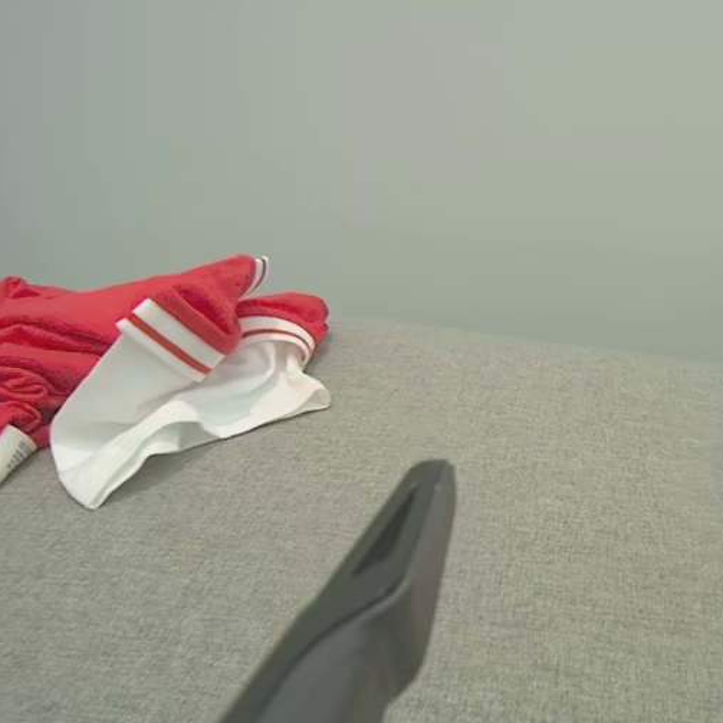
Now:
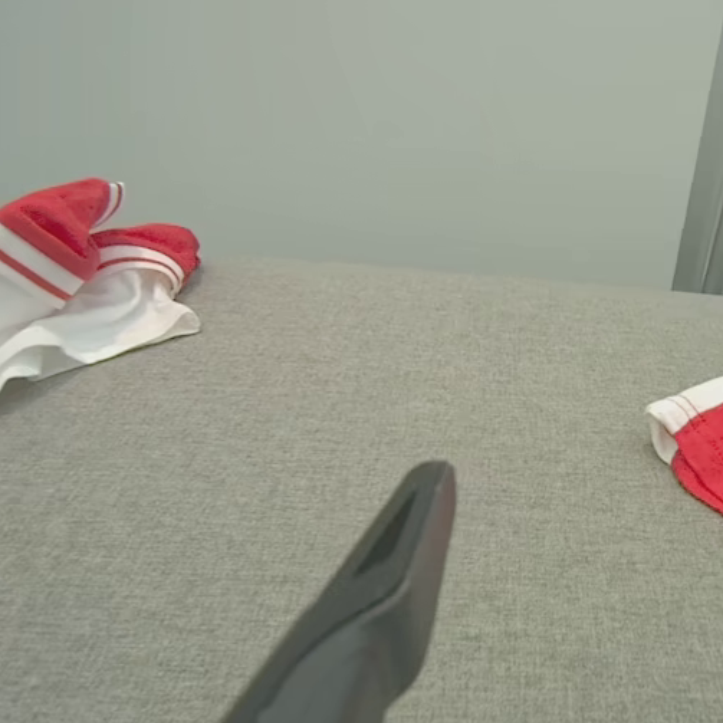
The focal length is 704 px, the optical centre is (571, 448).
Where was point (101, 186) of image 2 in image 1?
[248, 262]
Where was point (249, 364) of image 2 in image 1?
[376, 446]
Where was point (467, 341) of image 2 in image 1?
[592, 429]
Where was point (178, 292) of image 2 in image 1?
[309, 362]
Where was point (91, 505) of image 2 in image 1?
[224, 600]
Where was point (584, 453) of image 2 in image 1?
[722, 570]
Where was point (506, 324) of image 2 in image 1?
[630, 410]
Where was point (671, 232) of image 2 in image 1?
out of view
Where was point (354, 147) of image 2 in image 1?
[467, 206]
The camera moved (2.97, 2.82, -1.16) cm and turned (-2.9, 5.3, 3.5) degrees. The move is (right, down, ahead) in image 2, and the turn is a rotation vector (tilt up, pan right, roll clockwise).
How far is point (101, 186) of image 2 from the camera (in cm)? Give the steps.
Match in image 1: (248, 262)
Lens distortion: too large to triangulate
Depth by eye ≈ 30.7 cm
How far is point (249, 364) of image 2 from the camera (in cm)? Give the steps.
Match in image 1: (376, 446)
Lens distortion: small
With the camera's turn undone = (376, 446) rotated by (2.9, -5.3, -3.5) degrees = (303, 424)
Disparity in y = 424 - 364 = 60 px
Pixels from centre = 424 - 448 = -24 px
Depth = (focal length × move down - pixels from centre × move ahead) / disparity = (704 × 2.82 - (-24) × (-1.16)) / 60 = (1985.28 - 27.84) / 60 = 1957.44 / 60 = 32.6 cm
